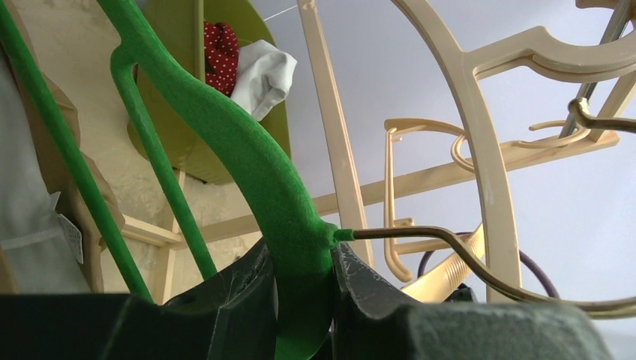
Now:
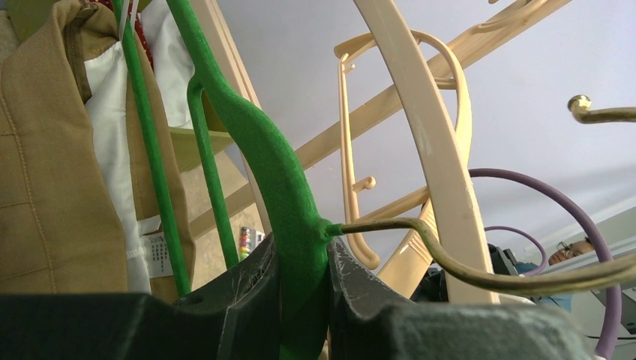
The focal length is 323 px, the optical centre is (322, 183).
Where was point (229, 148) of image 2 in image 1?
hidden
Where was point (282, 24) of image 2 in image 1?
[342, 98]
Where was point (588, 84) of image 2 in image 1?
[588, 239]
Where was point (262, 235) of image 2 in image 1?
hidden
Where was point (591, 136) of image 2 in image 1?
[583, 288]
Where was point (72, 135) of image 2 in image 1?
hidden
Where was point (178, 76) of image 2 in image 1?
[249, 103]
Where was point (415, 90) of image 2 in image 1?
[488, 147]
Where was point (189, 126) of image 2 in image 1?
hidden
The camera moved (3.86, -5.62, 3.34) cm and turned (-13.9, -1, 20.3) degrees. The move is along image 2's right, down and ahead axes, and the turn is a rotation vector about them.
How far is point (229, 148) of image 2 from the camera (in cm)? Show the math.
Same point in image 1: hidden, so can't triangulate
Estimated depth ≈ 78.1 cm
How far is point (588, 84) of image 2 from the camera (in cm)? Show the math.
Same point in image 1: (588, 239)
Lens distortion: small
Without the rotation = (588, 239) rotated by (13.9, 1, -20.3) degrees = (593, 62)
Parallax in y = 62 − 84 = -22 px
Pixels from centre = 62 − 183 = -121 px
Depth = (focal length × move down − pixels from centre × move ahead) / parallax = (323 × (-5.62) − (-121) × 3.34) / (-22) = (-1815.26 − (-404.14)) / (-22) = -1411.12 / (-22) = 64.1 cm
